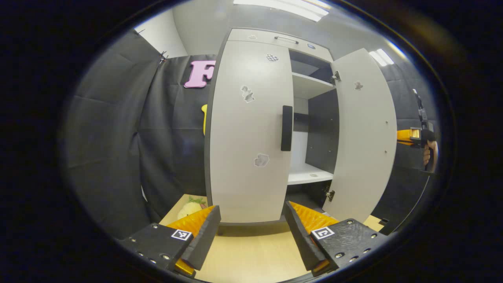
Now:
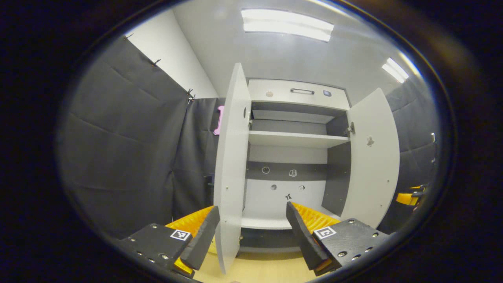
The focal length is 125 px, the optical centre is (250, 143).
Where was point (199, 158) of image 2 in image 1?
[168, 113]
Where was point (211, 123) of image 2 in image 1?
[182, 77]
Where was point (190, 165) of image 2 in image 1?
[158, 122]
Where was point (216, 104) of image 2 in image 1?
[190, 60]
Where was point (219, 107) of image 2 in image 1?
[192, 62]
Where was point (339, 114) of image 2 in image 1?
[323, 65]
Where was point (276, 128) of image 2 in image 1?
hidden
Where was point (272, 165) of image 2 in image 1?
hidden
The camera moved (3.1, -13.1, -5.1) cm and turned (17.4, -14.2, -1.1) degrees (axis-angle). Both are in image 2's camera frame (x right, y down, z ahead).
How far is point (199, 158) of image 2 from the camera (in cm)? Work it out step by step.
Match in image 1: (168, 113)
Lens distortion: too large to triangulate
Depth by eye ≈ 92.3 cm
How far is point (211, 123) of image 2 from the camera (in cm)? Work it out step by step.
Match in image 1: (182, 77)
Lens distortion: too large to triangulate
Depth by eye ≈ 100.6 cm
